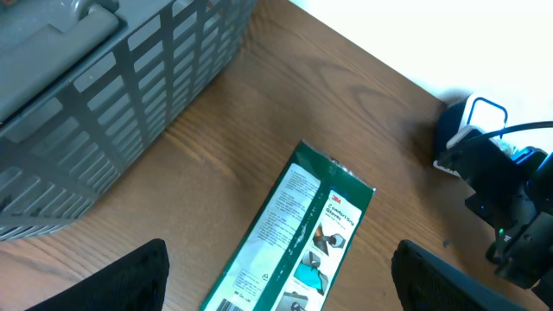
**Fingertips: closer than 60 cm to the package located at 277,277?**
Yes

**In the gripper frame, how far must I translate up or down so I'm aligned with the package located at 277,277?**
22.0 cm down

